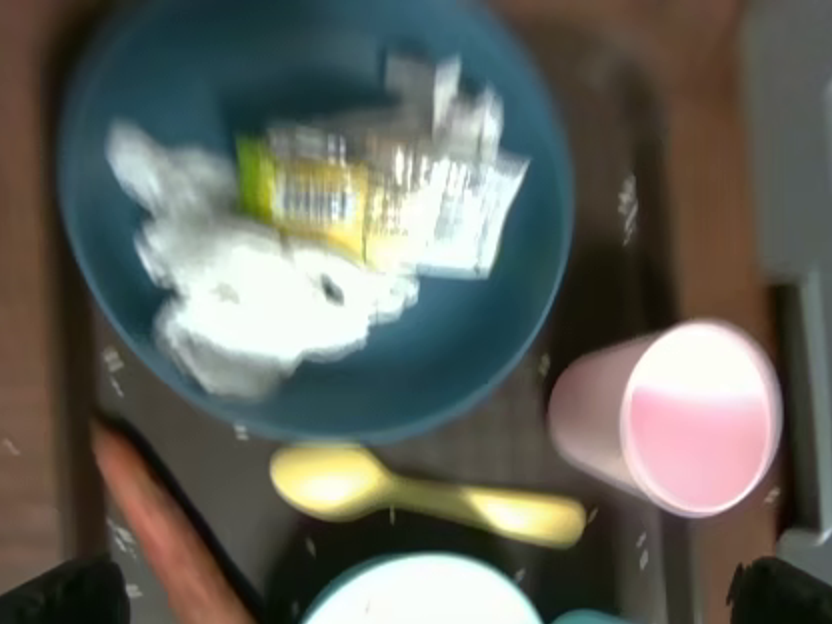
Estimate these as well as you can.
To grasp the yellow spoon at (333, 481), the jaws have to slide left.
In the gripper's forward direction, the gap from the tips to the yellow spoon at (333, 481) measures 16.8cm.
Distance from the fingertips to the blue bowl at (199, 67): 25.0cm.
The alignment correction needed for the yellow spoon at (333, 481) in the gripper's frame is 4.3cm to the left and 10.5cm down.
